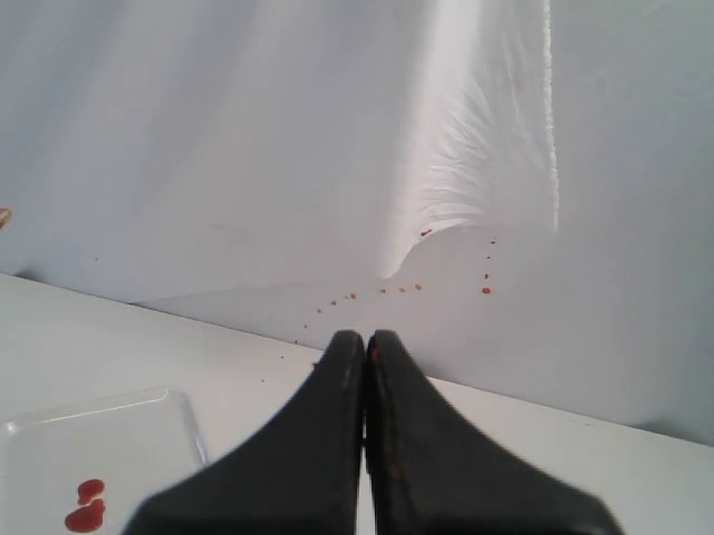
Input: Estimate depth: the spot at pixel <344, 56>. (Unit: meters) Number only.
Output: 0.557
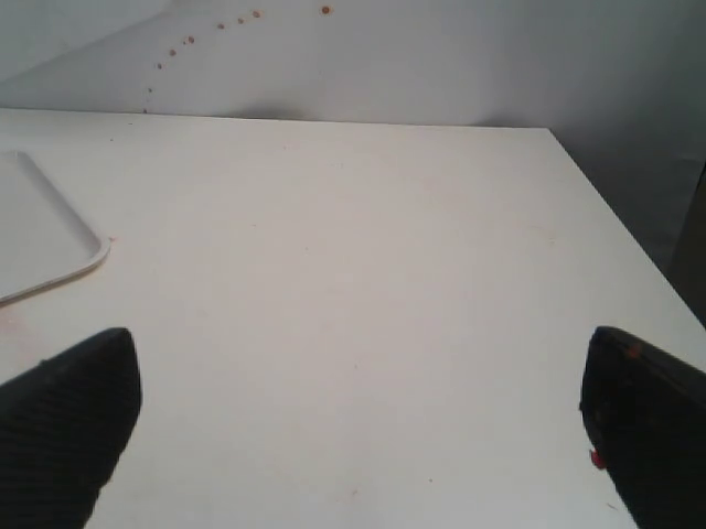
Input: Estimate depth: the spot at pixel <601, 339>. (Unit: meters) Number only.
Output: 0.113
